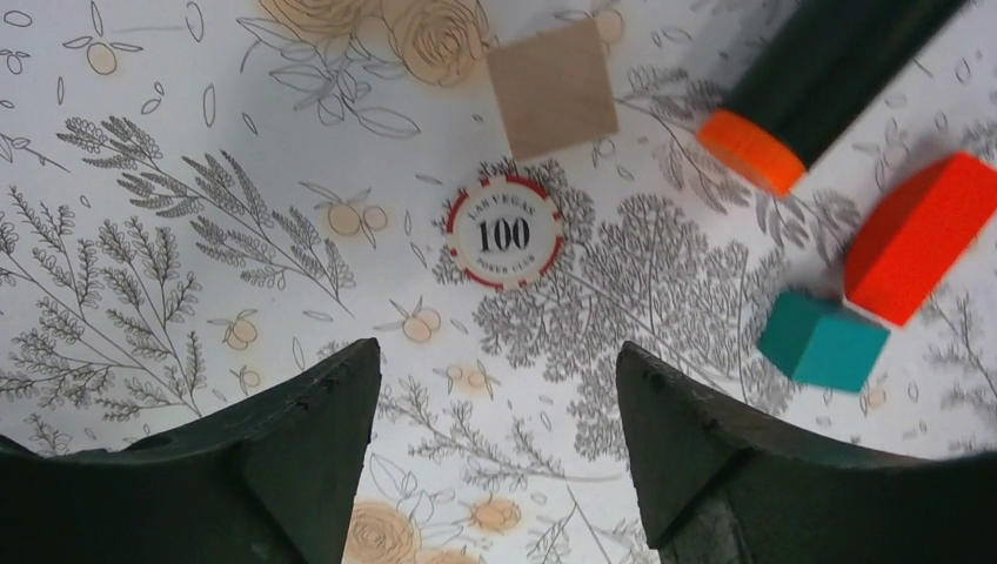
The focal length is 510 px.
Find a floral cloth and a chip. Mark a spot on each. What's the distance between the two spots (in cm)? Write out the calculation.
Floral cloth: pixel (247, 140), depth ≈ 16.9 cm
Chip: pixel (503, 222), depth ≈ 17.6 cm
Difference in the image plane ≈ 9.0 cm
Depth difference = 17.6 - 16.9 = 0.7 cm
Straight-line distance = sqrt(difference in the image plane^2 + depth difference^2) = sqrt(9.0^2 + 0.7^2) = 9.0 cm
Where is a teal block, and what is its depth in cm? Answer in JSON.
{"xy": [822, 343], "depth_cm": 16.3}
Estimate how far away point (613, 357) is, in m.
0.193
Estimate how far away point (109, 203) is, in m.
0.176
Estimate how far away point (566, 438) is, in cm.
20.5
